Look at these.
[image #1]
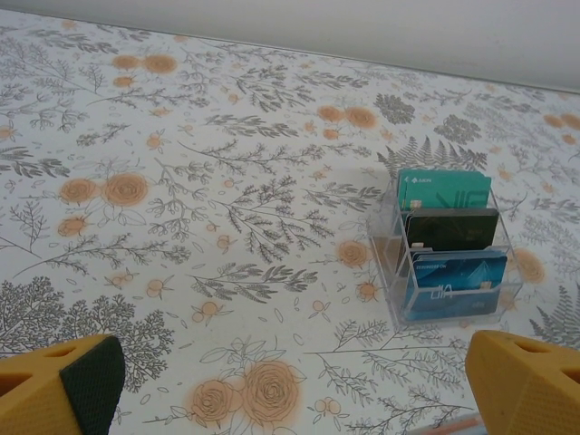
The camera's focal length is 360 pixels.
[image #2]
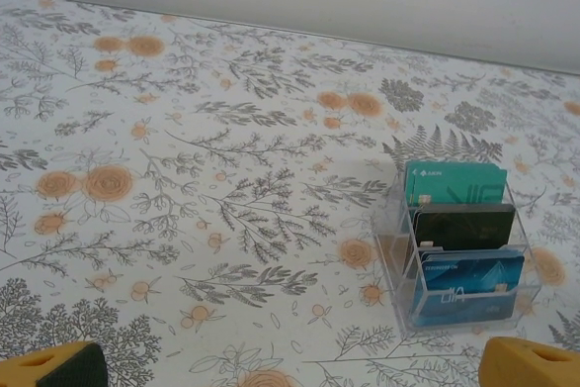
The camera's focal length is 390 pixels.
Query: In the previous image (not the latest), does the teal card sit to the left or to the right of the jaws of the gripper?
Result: Right.
